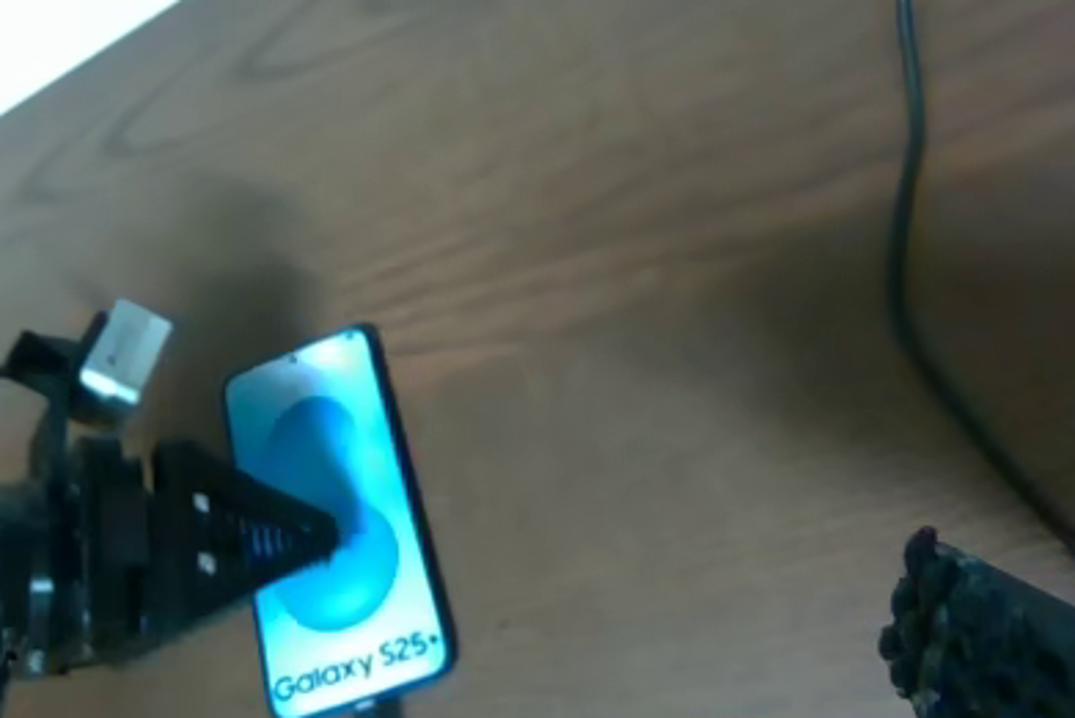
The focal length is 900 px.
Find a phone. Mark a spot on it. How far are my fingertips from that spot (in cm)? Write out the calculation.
Where the fingertips would meet: at (418, 648), depth ≈ 9.5 cm
Phone: at (353, 617), depth ≈ 35.4 cm
Ahead = object depth − fingertip depth = 35.4 − 9.5 = 25.9 cm
Right of the fingertips ≈ -2.7 cm
Down from the fingertips ≈ 8.3 cm
Distance = √(ahead² + right² + down²) = √(25.9² + (-2.7)² + 8.3²) = 27.3 cm
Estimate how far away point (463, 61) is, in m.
0.455
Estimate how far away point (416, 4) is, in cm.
49.2
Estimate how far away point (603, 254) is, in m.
0.371
